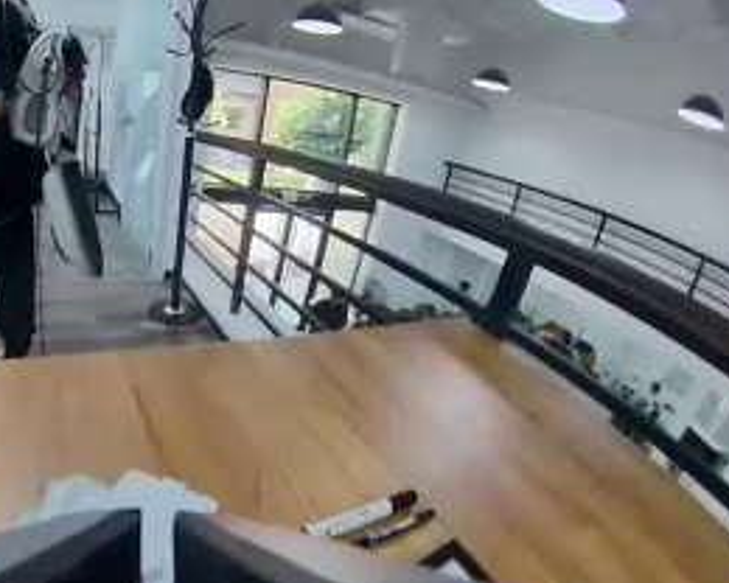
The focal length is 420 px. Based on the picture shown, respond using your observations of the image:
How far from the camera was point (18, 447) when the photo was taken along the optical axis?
12.25 inches

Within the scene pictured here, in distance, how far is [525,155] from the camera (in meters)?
6.956

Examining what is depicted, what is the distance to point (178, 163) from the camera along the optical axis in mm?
2302

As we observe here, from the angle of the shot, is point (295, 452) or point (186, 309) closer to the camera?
point (295, 452)

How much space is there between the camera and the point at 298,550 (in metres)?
0.085

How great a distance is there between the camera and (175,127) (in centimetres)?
221.6

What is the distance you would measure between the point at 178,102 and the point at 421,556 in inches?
97.56

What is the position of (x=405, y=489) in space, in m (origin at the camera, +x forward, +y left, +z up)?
(0.470, -0.056, -0.215)

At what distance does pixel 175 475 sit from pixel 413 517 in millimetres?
248

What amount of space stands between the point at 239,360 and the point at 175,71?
2.178 m

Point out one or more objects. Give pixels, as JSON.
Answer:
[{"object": "pack", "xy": [119, 500]}]

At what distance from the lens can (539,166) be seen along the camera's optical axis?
683.7 cm

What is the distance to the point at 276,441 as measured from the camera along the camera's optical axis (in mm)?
470

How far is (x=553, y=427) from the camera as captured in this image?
0.692 meters

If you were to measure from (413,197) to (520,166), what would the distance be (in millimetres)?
6435

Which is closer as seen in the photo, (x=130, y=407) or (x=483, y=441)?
(x=130, y=407)

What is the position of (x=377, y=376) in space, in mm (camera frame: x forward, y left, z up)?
(671, -23, -129)

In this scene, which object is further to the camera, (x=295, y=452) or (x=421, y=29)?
(x=421, y=29)
